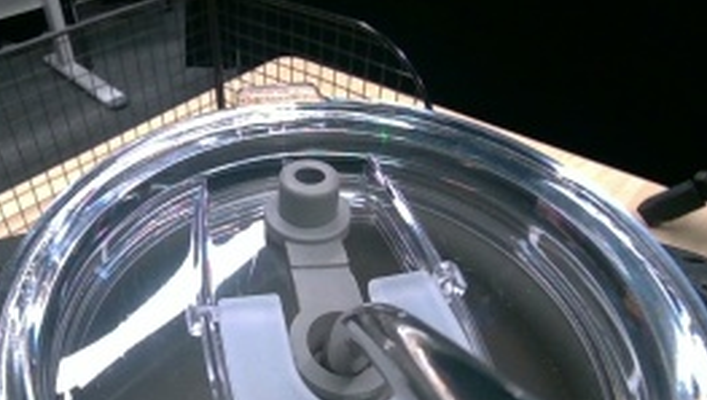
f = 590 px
- the spot at pixel (111, 36) depth (from camera) (centimeters): 219.7
- the spot at pixel (111, 36) → the spot at pixel (611, 183) length (centimeters): 212.5
- depth of the spot at pixel (611, 183) (centimeters): 53.1
- nearer item, the spot at pixel (684, 63) vs the spot at pixel (501, 4): spot at pixel (684, 63)
- front-most of the spot at pixel (702, 248), the spot at pixel (81, 9): spot at pixel (702, 248)
- the spot at pixel (533, 28) z distance from camera (centimeters): 91.2
- direct distance the spot at pixel (702, 248)–the spot at pixel (81, 9) (centimeters): 248.0
- distance from the spot at pixel (684, 63) to the spot at pixel (501, 4) (centimeters): 26.5
